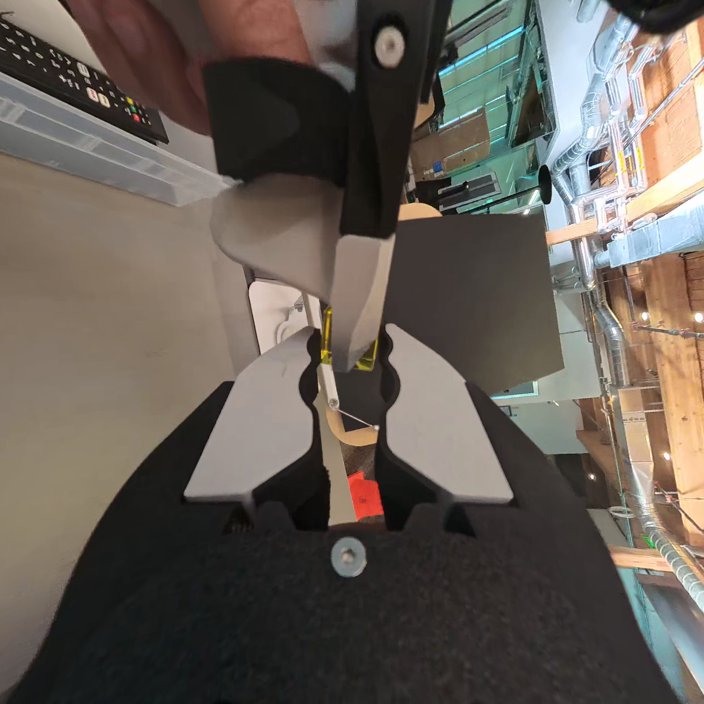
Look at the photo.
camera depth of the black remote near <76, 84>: 28.4 cm
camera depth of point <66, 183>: 28.6 cm
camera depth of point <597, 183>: 444.1 cm
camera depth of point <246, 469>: 6.7 cm
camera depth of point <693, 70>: 256.9 cm
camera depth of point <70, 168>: 28.2 cm
